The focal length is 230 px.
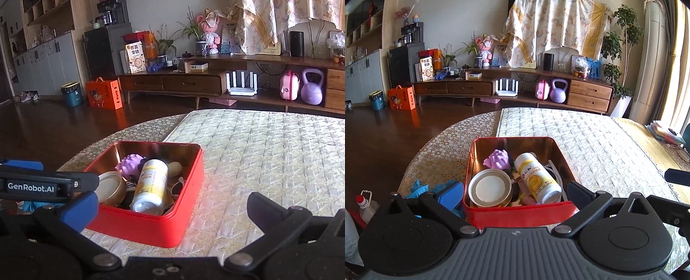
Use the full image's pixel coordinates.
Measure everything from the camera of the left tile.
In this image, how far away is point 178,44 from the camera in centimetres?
217.4

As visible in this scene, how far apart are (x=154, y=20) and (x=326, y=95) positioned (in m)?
1.792

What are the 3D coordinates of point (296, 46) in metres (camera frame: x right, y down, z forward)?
(0.981, -0.748, 1.528)

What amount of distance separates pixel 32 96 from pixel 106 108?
7.881 feet

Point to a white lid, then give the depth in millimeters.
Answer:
(111, 183), 373 millimeters

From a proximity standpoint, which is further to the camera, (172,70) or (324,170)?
(172,70)

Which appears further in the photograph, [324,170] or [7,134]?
[7,134]

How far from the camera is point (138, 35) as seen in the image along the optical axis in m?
2.239

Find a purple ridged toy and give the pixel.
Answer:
[131, 166]

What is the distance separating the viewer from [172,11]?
6.634 ft

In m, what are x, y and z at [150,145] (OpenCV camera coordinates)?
(-0.042, 0.011, 0.438)

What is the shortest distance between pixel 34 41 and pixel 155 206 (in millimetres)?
4326

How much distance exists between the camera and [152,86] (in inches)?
85.48

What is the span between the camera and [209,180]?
40.9cm

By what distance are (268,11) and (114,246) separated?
183.8 centimetres

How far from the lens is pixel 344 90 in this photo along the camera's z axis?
4.086 ft

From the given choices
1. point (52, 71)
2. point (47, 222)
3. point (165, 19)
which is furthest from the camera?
point (52, 71)

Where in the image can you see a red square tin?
[188,173]

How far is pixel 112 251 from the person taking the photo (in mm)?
289

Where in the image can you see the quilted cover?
(287, 161)

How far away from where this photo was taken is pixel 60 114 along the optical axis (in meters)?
2.598
